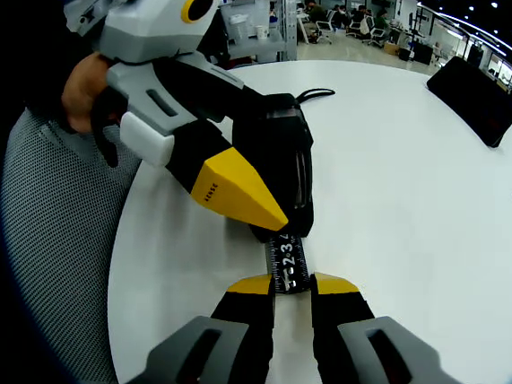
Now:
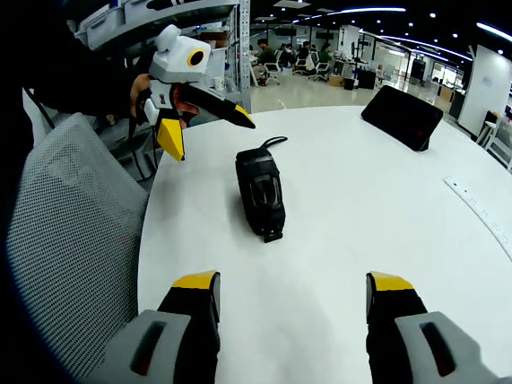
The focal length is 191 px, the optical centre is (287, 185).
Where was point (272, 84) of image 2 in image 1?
[323, 43]
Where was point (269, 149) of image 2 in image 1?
[305, 103]
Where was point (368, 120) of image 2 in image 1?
[436, 93]
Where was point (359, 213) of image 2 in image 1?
[424, 226]
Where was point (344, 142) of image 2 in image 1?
[410, 111]
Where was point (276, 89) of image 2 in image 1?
[328, 48]
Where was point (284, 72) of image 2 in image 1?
[337, 32]
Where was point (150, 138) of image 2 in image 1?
hidden
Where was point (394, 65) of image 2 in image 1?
[451, 45]
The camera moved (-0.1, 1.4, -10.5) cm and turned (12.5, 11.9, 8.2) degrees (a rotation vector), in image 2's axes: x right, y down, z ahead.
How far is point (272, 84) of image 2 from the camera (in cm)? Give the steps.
Match in image 1: (323, 43)
Lens distortion: too large to triangulate
Depth by eye ~ 396.2 cm
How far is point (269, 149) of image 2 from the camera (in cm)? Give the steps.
Match in image 1: (305, 103)
Lens distortion: too large to triangulate
Depth by eye ~ 38.3 cm
